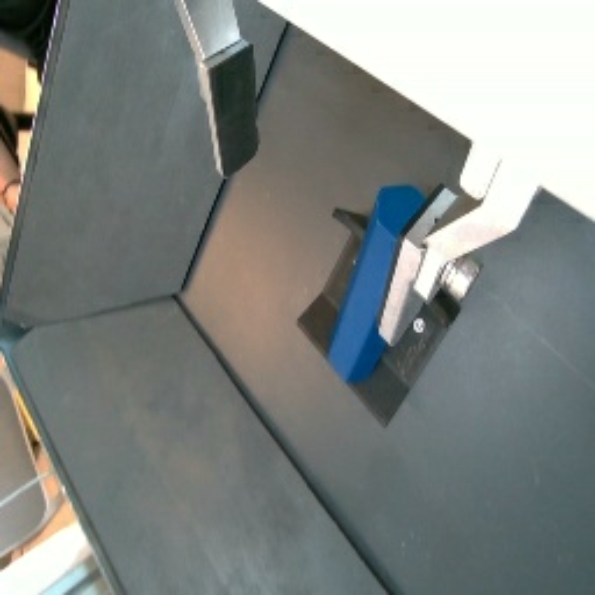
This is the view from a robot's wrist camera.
est. distance the surface at 312,40 to the surface at 384,477: 36.3 centimetres
est. distance the surface at 307,226 to the surface at 382,438: 19.1 centimetres
est. distance the surface at 528,291 to the surface at 386,489: 20.2 centimetres
the surface at 386,489 depth value: 38.5 centimetres
the surface at 382,438 distance to camera: 38.4 centimetres
the surface at 307,226 camera range: 41.1 centimetres
the surface at 384,477 depth from viewpoint: 38.6 centimetres
less depth (the surface at 289,524 vs the surface at 528,291): the surface at 528,291
